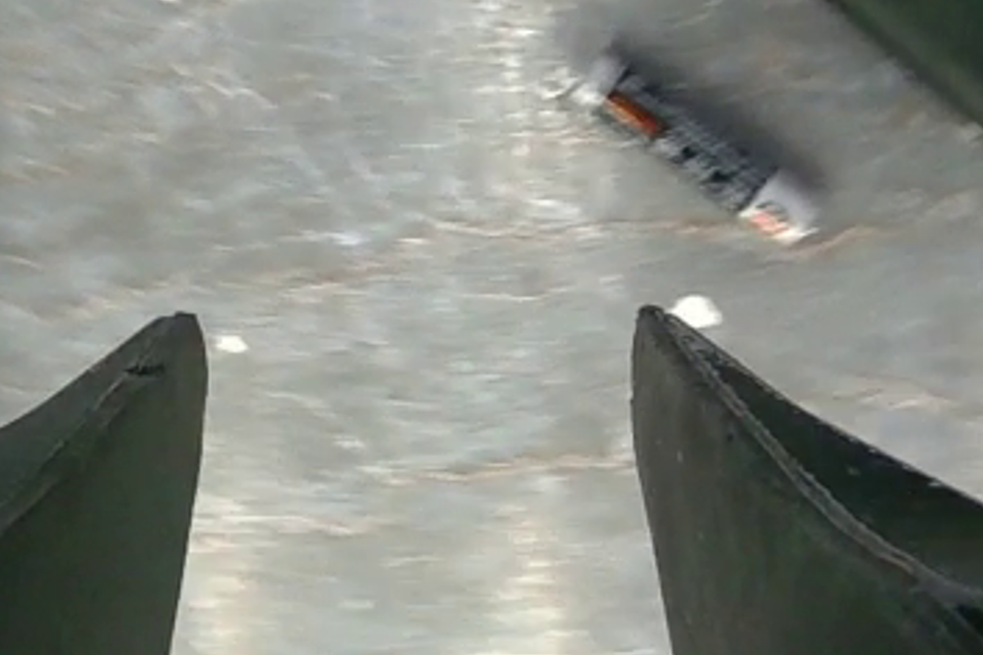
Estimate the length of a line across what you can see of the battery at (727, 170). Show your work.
Real span: about 4.3 cm
Opposite edges: (588, 71), (812, 231)
Apparent span = sqrt((812 - 588)^2 + (231 - 71)^2) = 275 px
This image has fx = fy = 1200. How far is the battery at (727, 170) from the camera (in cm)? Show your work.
Depth = focal length * real span / apparent span = 1200 * 4.3 / 275 = 18.8 cm
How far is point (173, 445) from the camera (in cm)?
12.9
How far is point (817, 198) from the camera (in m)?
0.19
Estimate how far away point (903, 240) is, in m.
0.19
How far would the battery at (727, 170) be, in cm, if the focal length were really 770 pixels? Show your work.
Depth = focal length * real span / apparent span = 770 * 4.3 / 275 = 12.0 cm
